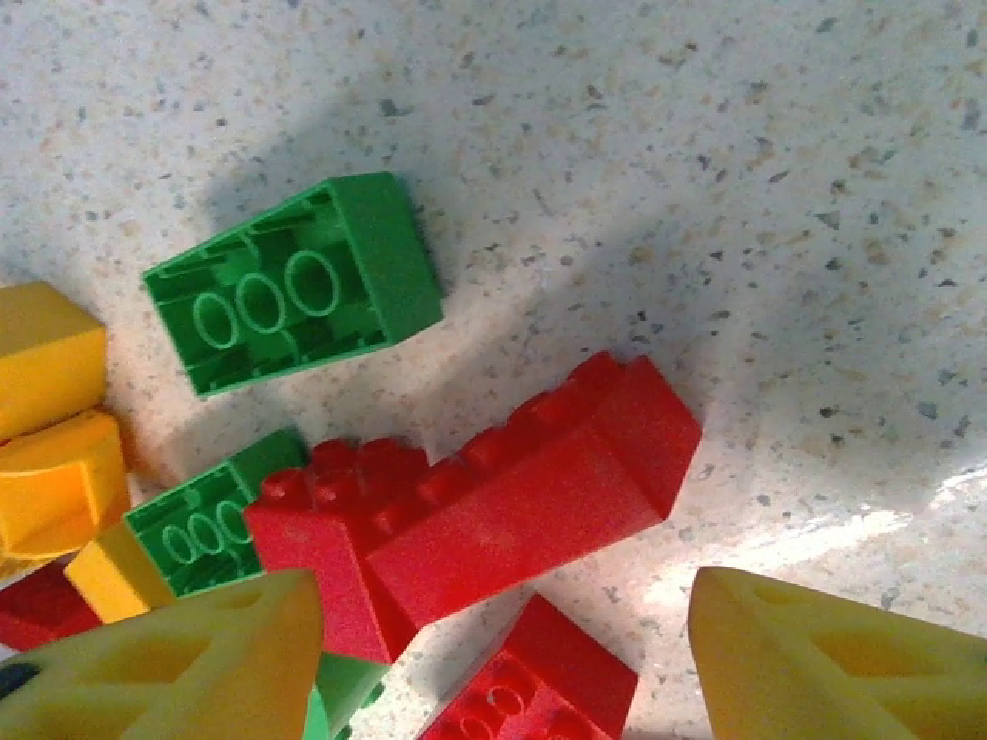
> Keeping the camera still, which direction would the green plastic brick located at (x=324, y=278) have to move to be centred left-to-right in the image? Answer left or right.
Right.
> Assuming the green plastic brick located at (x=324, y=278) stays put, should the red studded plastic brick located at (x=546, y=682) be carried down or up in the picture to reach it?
Up.
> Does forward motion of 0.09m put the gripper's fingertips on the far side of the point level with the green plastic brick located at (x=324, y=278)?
Yes.
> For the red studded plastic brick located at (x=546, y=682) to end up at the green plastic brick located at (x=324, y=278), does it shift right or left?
Left.
